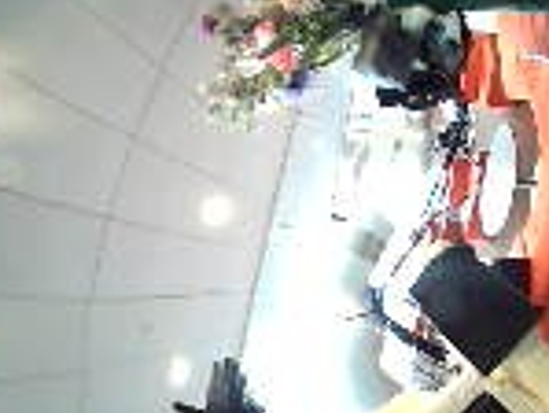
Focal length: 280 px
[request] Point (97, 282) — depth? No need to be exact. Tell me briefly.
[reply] I'd estimate 5 ft.
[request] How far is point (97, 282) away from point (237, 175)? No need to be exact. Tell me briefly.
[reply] Close to 5 ft.
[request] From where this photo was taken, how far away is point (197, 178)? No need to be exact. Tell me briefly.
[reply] That's 8 ft.
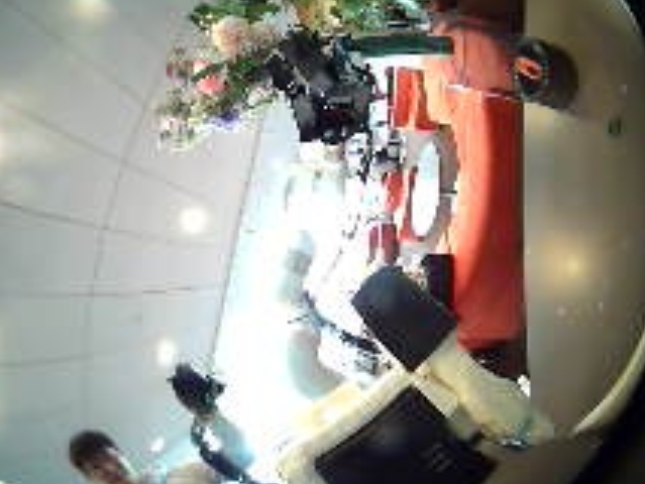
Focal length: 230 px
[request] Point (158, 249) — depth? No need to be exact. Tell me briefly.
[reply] I'd estimate 6 ft.
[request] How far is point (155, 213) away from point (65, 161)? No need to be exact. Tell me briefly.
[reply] Close to 3 ft.
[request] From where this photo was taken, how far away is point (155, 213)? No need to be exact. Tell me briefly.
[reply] That's 6 ft.
